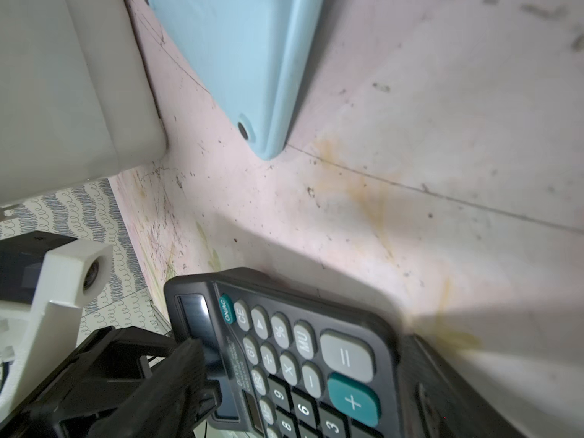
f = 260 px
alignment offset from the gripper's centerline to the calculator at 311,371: right by 0.5 centimetres / down by 2.9 centimetres
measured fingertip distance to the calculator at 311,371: 3.1 centimetres
